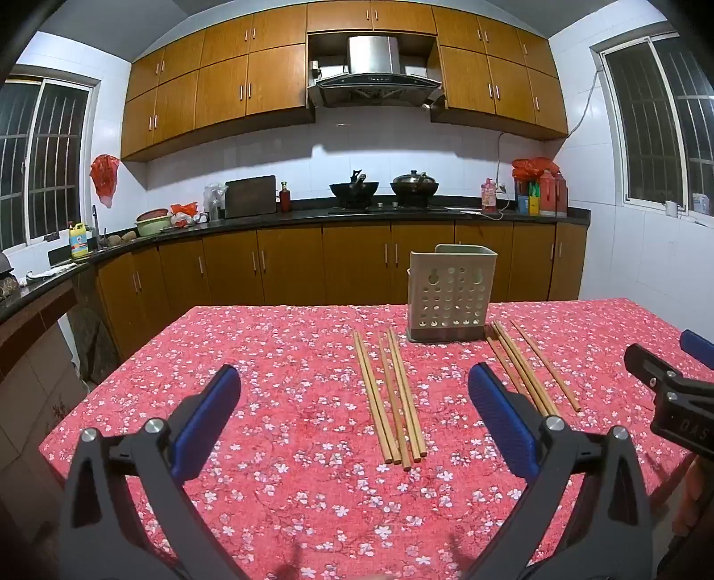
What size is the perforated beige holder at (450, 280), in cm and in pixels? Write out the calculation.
True size ≈ 15.6 cm
Opposite edges: (451, 341), (453, 244)
Size in the image = sqrt((453 - 451)^2 + (341 - 244)^2) = 97 px
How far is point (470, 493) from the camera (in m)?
0.167
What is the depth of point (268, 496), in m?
0.172
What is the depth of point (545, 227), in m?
1.464
